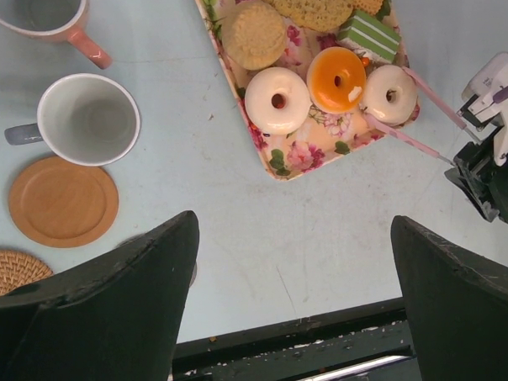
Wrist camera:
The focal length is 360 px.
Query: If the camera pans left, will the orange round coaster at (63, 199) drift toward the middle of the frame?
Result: Yes
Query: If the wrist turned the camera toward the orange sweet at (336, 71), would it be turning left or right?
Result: Right
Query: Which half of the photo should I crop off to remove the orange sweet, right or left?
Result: Right
